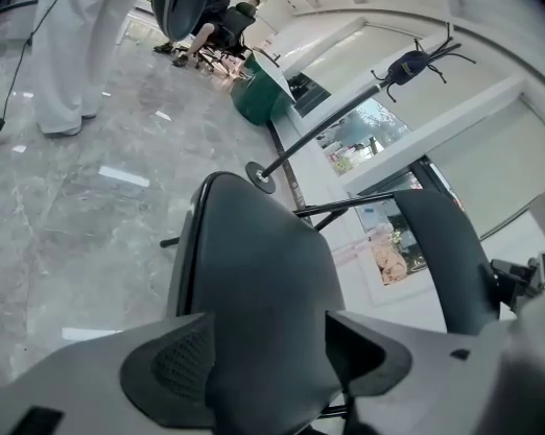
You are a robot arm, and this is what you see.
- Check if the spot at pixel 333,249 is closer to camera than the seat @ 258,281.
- no
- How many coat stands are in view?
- One
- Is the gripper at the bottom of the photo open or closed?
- Open
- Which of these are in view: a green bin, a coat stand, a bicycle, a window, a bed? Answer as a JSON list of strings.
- ["green bin", "coat stand", "window"]
